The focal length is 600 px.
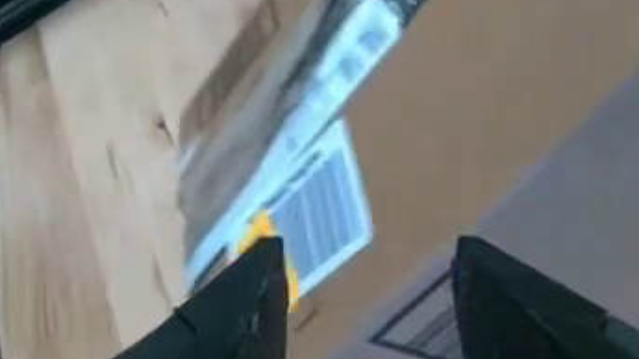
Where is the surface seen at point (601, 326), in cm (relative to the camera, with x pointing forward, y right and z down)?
(7.2, 3.5, 1.8)

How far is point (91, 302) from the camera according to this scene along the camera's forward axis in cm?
44.4

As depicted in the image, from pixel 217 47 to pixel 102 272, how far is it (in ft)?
0.682

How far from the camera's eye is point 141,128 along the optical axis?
0.500 meters

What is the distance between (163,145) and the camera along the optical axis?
48.4cm

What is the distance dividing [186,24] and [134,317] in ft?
0.859

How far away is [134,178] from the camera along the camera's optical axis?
480mm

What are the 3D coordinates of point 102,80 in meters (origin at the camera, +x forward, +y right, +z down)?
(0.540, -0.197, -0.090)

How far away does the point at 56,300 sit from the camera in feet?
1.493

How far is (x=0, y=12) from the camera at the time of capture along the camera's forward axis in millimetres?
608

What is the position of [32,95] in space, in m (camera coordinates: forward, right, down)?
(0.565, -0.272, -0.080)

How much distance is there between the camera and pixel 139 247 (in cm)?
45.1

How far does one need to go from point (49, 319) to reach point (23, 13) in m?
0.326

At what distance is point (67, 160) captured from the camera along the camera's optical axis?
0.514m

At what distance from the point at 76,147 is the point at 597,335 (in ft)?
1.673

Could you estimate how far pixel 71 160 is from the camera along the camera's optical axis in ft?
1.680
